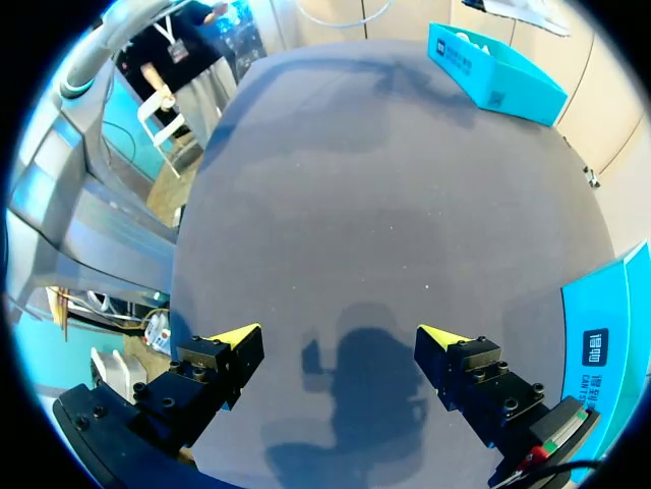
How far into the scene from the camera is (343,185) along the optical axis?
0.971 ft

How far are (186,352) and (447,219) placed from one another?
0.296 metres

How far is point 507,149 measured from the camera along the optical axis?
0.941 ft

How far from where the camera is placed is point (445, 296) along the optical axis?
22.9 cm

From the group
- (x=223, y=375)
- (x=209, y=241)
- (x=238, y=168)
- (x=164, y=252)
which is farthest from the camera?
(x=164, y=252)

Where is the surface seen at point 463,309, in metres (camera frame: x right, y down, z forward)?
(0.149, 0.070, 0.220)

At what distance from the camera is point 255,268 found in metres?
0.273

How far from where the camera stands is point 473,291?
0.736 feet

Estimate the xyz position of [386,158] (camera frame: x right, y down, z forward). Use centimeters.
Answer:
(7.1, -14.2, 30.4)

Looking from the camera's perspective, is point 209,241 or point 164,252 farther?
point 164,252

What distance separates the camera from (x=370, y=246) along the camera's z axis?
0.262m

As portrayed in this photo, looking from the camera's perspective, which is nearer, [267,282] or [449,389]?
[449,389]

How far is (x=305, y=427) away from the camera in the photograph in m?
0.197

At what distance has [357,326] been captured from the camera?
0.766 ft

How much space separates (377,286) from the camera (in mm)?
245

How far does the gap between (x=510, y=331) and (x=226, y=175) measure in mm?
519

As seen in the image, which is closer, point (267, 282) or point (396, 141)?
point (267, 282)

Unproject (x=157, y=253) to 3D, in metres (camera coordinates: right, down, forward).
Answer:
(-0.570, 0.007, 0.488)

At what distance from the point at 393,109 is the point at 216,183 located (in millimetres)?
369

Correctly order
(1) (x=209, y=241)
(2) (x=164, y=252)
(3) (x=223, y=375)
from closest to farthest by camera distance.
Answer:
(3) (x=223, y=375) → (1) (x=209, y=241) → (2) (x=164, y=252)

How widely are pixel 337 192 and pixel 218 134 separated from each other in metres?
0.365

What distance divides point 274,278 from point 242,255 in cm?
6.4

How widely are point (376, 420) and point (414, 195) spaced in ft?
0.969
